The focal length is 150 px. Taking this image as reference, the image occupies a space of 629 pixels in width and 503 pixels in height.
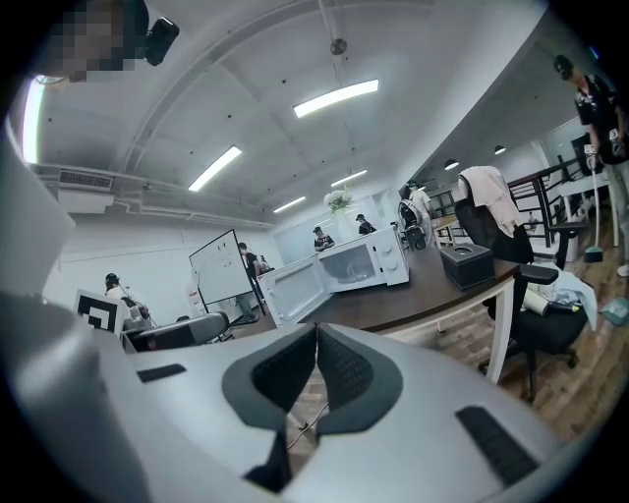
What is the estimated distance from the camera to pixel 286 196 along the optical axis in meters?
5.575

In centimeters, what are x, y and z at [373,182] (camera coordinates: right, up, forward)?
(215.9, 258.9, 515.4)

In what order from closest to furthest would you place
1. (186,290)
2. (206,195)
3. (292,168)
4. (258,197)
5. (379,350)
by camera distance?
(379,350) → (186,290) → (206,195) → (292,168) → (258,197)

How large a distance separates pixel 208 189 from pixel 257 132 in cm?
221.6

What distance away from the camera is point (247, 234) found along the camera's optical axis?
15.808 ft

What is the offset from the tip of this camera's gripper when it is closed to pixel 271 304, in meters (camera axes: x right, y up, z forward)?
(-0.170, -0.158, 0.444)

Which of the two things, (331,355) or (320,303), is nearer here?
(331,355)

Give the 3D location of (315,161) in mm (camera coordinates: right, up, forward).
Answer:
(-35, 2955, 4514)

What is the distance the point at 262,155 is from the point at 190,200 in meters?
2.178

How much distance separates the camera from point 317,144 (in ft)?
12.095

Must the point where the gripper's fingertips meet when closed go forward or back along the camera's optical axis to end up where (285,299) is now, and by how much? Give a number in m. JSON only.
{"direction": "forward", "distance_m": 0.499}

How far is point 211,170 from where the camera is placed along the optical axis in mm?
1969

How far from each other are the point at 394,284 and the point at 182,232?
429.3cm

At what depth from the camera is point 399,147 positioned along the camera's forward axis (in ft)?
12.123

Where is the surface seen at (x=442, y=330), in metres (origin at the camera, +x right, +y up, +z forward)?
(1.085, -0.694, 0.963)

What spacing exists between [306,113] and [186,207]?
3362 millimetres

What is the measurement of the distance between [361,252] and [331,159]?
508.5cm

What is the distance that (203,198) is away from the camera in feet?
10.960

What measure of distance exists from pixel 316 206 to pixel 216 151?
371.7 centimetres

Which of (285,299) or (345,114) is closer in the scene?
(285,299)

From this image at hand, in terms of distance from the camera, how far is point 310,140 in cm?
343.0

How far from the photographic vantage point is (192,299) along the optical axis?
253.7 centimetres

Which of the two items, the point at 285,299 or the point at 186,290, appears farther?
the point at 186,290

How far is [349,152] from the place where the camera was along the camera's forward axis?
456.8 centimetres

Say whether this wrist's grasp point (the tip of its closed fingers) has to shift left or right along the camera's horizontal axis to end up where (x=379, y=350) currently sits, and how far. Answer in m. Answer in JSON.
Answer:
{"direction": "right", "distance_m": 0.040}

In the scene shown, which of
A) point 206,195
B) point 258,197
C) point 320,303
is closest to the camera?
point 320,303

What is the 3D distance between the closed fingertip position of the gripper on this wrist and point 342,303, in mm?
612
